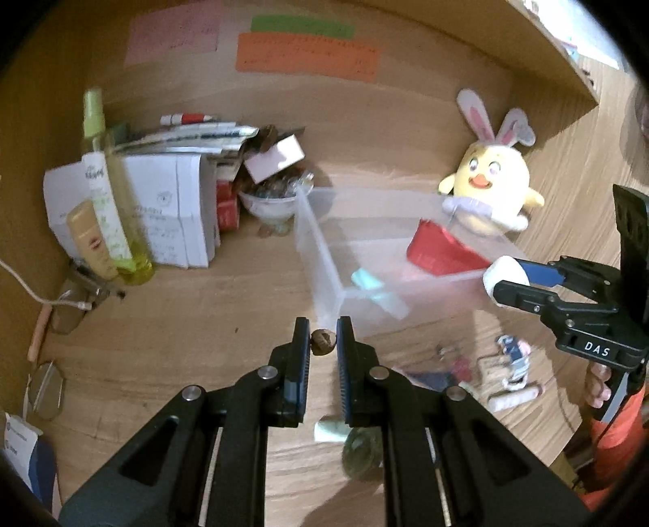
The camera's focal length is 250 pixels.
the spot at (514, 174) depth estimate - 31 cm
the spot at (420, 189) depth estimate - 47 cm
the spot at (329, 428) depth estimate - 15 cm
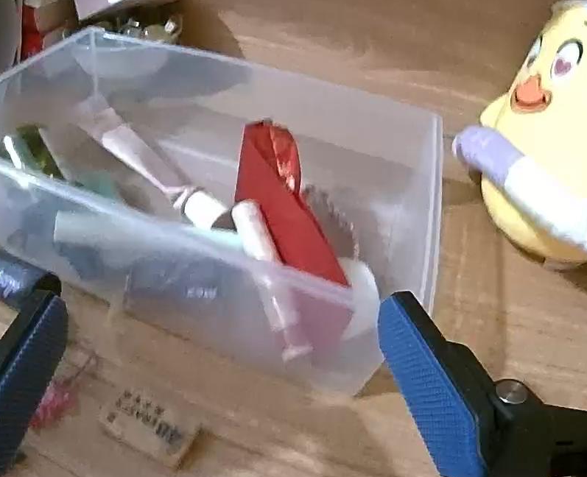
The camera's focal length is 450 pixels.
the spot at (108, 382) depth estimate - 19 cm
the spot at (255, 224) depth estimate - 23 cm
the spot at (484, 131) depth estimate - 26 cm
